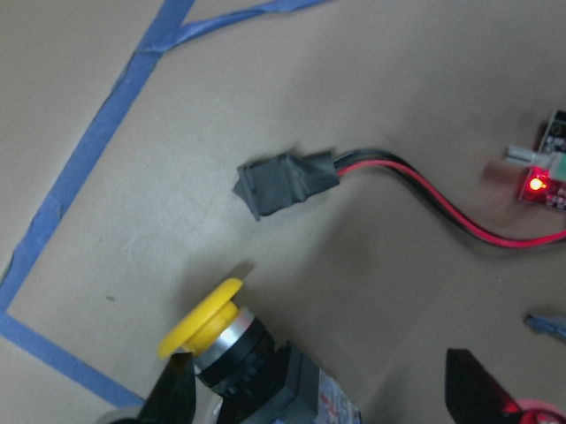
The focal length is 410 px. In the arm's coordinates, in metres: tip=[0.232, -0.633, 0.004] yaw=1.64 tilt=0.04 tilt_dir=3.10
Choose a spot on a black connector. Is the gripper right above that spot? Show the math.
Black connector: at (287, 185)
Going straight down, the gripper lands at: (317, 360)
Gap right in the image ≈ -0.010 m
Gap up in the image ≈ 0.069 m
Image right, in the arm's axes = (cos(yaw), sin(yaw)) = (cos(1.64), sin(1.64)) = (-0.069, 0.998)
Image up, in the arm's axes = (-sin(yaw), cos(yaw)) = (-0.998, -0.069)
Move = gap right × image right + gap up × image up = -0.010 × (-0.069, 0.998) + 0.069 × (-0.998, -0.069) = (-0.068, -0.015) m
Goal = tip + move = (0.232, -0.633) + (-0.068, -0.015) = (0.164, -0.648) m
Distance to move = √((-0.068)² + (-0.015)²) = 0.070 m
Lined up (within 0.02 m)? 0.070 ≥ 0.02, so no
